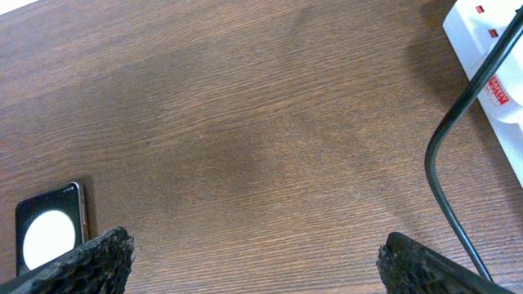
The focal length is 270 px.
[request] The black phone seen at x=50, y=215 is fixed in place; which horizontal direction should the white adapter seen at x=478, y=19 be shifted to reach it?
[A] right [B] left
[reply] B
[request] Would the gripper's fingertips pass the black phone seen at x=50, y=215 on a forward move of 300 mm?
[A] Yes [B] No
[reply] A
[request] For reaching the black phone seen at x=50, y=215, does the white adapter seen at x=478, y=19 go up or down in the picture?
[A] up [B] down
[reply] B
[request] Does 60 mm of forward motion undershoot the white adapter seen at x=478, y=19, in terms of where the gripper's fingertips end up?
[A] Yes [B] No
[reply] A
